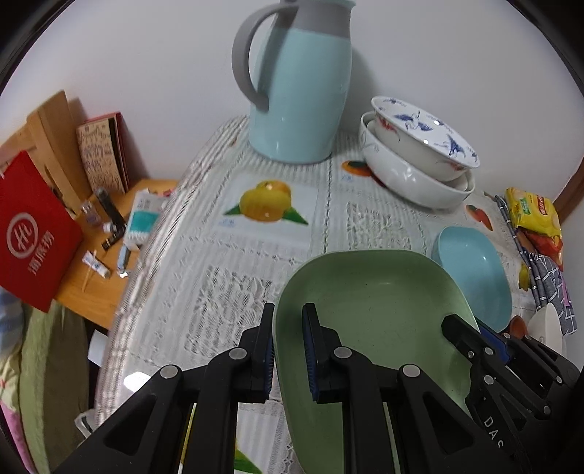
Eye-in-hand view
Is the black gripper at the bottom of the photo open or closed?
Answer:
The gripper is open, with its fingers spread apart.
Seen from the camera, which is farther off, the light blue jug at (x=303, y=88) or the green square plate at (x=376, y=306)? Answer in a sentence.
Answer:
Between the green square plate at (x=376, y=306) and the light blue jug at (x=303, y=88), the one that lies farther from the camera is the light blue jug.
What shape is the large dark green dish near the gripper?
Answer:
Square with rounded corners
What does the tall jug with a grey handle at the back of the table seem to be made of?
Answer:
It seems to be made of plastic.
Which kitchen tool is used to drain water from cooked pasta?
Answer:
A colander
